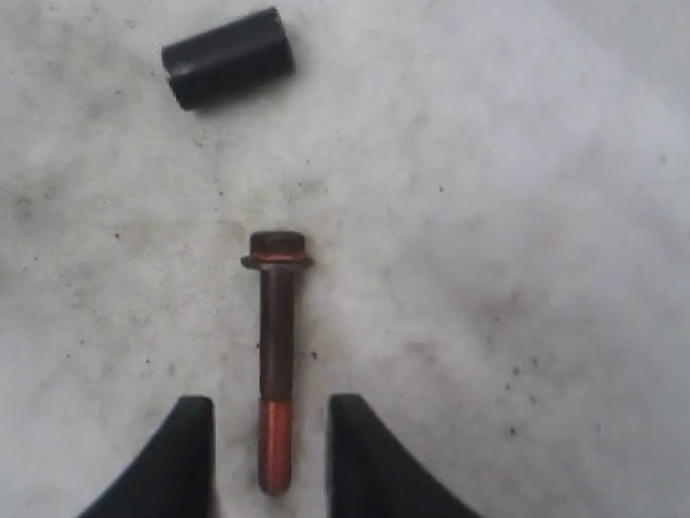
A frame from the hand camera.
Find the true width of the sleeve at (228, 57).
~0.7 in
need distance the bolt at (273, 333) to the sleeve at (228, 57)
~3.0 in
